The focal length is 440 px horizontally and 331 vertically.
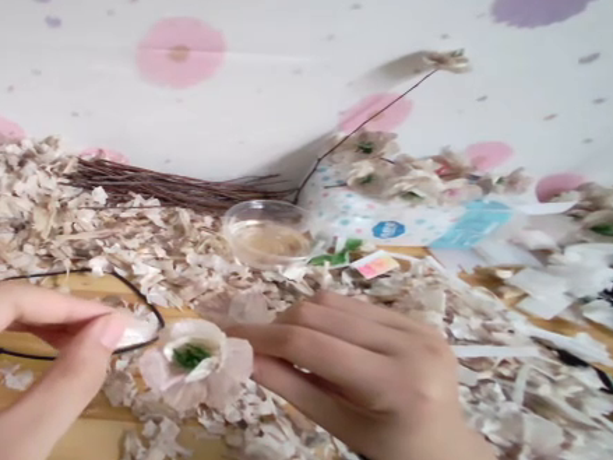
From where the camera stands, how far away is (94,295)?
16.52 inches

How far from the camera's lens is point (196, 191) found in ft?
1.88

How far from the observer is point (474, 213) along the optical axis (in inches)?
23.85

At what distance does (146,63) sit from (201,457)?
48.0 centimetres

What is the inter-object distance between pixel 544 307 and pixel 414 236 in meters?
0.15

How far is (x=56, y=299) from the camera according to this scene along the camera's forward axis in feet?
0.40

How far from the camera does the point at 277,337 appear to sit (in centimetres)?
18.5

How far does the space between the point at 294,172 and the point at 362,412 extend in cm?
49.2

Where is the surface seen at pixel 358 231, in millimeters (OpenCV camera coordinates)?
(52, 2, 599)

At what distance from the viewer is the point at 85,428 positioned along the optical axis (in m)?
0.32

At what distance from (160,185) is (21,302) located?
445mm

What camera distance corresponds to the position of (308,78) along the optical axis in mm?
513

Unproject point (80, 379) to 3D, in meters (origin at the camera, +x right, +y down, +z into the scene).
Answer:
(-0.060, 0.057, 0.114)

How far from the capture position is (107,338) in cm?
13.0

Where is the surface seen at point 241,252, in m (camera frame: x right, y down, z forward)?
(-0.069, 0.034, 0.511)

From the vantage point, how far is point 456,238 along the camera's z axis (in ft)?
2.12
